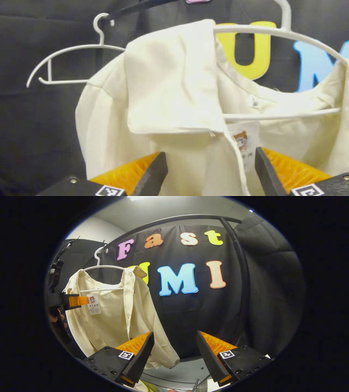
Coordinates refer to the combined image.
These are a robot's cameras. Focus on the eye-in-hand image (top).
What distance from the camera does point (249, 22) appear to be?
2.418 feet

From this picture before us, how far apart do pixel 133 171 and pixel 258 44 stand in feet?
2.582

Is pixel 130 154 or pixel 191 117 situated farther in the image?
pixel 130 154

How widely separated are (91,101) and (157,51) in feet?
0.275

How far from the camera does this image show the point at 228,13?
78.8 cm

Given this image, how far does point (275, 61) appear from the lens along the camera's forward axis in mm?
686

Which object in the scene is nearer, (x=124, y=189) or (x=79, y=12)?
(x=124, y=189)

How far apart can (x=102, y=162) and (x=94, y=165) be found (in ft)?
0.045

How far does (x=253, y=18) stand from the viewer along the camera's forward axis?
72.5 centimetres

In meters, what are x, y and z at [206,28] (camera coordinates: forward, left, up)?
(0.125, -0.024, 0.060)

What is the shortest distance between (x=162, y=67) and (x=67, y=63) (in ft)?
2.894

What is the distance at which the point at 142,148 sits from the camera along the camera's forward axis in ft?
0.563

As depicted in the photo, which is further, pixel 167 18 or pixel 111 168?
pixel 167 18

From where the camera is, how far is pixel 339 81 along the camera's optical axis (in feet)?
0.563

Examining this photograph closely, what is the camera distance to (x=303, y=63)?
1.988ft

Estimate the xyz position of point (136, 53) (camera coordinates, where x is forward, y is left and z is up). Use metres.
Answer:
(0.137, 0.032, 0.039)

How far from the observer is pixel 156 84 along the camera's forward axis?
0.130 metres
